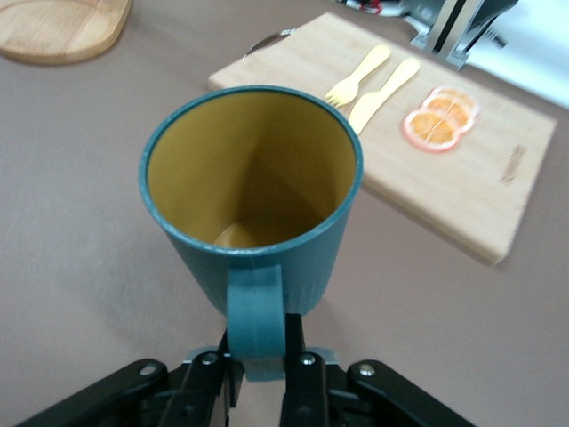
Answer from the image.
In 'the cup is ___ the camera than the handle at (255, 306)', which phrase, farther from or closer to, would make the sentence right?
farther from
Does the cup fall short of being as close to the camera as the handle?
yes
